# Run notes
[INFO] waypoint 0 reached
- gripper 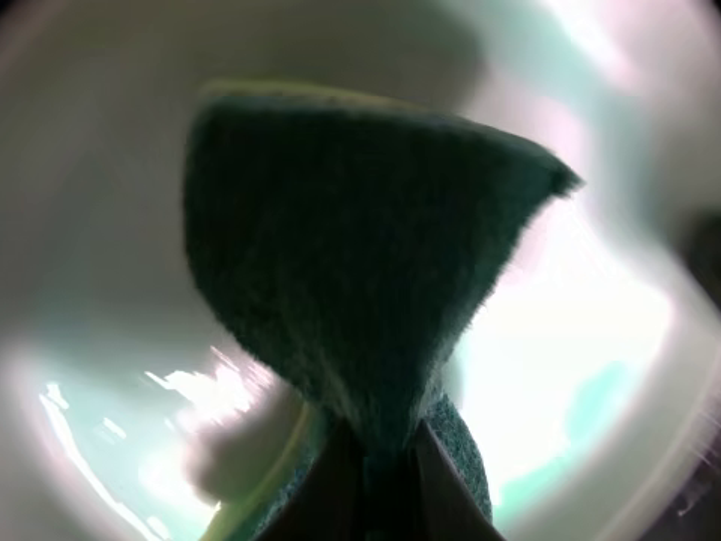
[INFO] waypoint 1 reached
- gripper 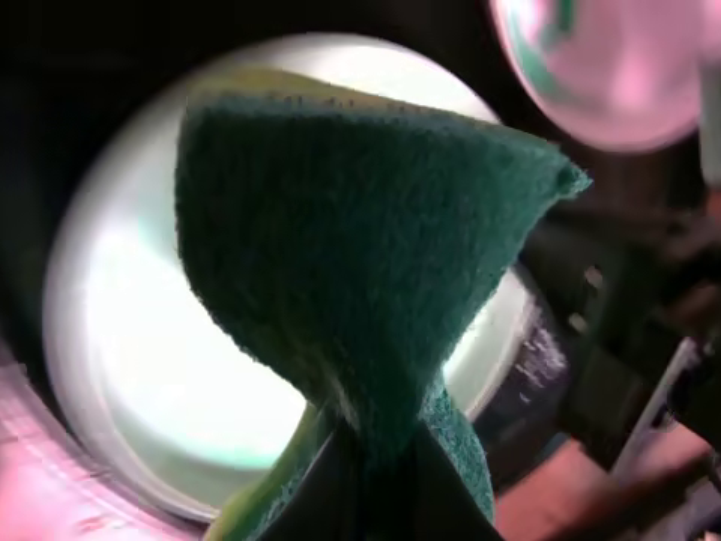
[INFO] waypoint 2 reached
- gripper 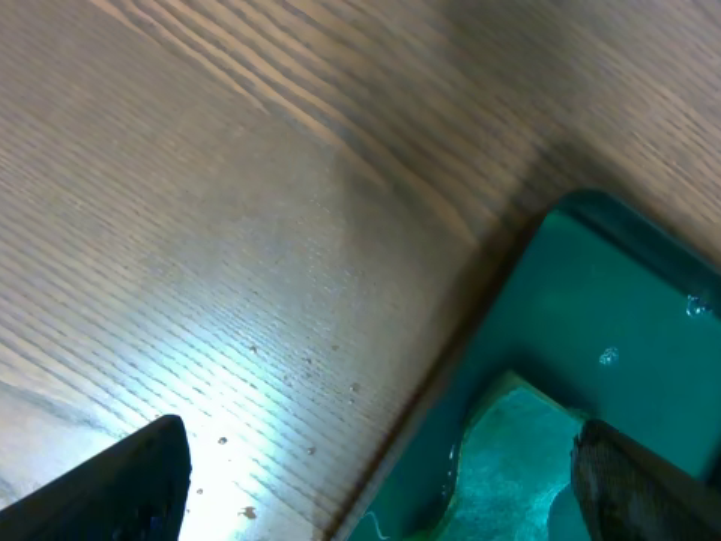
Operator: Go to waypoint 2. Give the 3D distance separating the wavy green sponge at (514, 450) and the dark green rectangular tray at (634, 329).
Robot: 10 cm
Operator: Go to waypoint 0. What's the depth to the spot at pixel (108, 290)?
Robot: 10 cm
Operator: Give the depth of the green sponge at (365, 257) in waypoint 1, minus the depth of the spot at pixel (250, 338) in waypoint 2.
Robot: -18 cm
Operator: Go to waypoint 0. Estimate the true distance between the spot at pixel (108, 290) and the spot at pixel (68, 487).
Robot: 5 cm
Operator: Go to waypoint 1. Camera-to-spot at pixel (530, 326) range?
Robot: 27 cm
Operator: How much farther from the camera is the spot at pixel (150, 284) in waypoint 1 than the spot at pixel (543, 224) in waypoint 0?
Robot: 4 cm
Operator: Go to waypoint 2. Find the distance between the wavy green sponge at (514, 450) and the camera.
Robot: 25 cm
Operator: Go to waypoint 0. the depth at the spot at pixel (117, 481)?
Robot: 12 cm
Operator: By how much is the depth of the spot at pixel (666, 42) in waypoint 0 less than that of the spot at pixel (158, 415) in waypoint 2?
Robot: 15 cm
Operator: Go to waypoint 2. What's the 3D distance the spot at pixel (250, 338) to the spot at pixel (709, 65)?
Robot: 31 cm
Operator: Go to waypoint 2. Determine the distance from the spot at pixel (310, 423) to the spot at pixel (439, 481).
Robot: 8 cm
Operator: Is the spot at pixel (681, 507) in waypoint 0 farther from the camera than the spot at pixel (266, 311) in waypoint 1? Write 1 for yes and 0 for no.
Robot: 1
